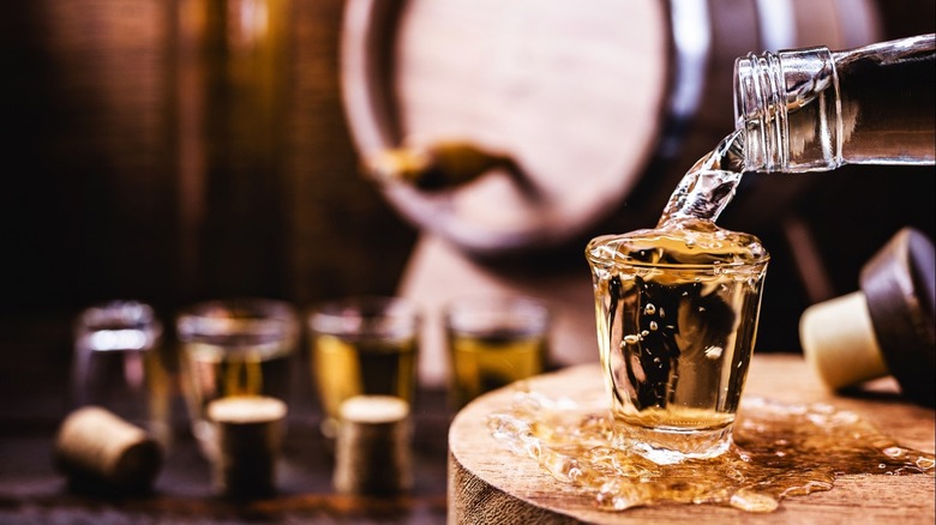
<question>How far is the wine cork at (x=107, y=450) to the clear glass bottle at (x=838, y=107)? Roughly is fine.</question>
<answer>29 cm</answer>
<question>Measure the wine cork at (x=107, y=450) for me, longest side. Roughly is fine.</question>
<answer>4 cm</answer>
<question>open gripper how much for the shot glass filled with amber liquid at (x=677, y=332)? Roughly is fine.</question>
<answer>4 cm</answer>
<question>Jaw opening for the blurred background shot glass at (x=234, y=358)? Roughly is fine.</question>
<answer>5 cm</answer>
<question>Judging by the image, how wide do you think the bottle mouth at (x=787, y=109) is? Roughly is fine.</question>
<answer>3 cm</answer>
<question>What is the longest measurement of the shot glass filled with amber liquid at (x=677, y=332)? Roughly is fine.</question>
<answer>6 cm</answer>
